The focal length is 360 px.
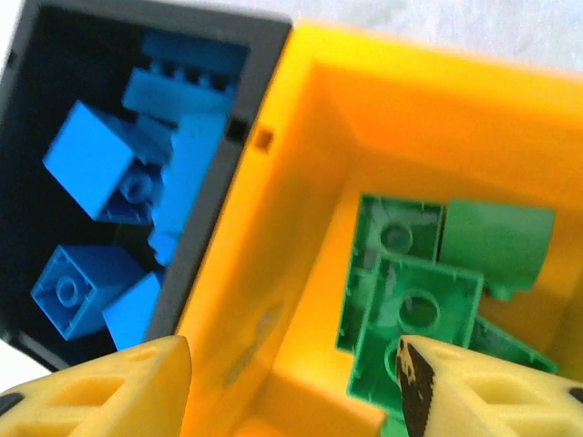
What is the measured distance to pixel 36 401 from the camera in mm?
61

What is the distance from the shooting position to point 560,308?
13.3 cm

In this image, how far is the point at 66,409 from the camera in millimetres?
59

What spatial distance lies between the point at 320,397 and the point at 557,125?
0.458 ft

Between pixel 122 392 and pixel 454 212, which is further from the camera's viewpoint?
pixel 454 212

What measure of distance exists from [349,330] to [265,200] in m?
0.072

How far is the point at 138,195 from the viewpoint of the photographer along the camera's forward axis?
15.5 centimetres

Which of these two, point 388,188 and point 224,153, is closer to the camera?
point 224,153

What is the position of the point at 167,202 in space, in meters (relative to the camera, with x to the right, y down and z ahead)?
(-0.049, -0.007, 0.145)

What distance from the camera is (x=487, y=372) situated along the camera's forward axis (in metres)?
0.069

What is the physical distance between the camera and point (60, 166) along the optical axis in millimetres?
147

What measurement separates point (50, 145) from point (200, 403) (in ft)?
0.415

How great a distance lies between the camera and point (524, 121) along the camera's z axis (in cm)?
8.5

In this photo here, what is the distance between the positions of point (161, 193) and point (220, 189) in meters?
0.067

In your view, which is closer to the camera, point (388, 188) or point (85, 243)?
point (388, 188)

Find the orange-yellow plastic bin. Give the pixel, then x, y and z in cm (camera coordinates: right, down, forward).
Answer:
(310, 146), at (0.7, -2.3, 11.4)

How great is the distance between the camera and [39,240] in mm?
166

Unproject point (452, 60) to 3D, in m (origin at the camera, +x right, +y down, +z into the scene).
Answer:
(0.038, -0.037, 0.082)
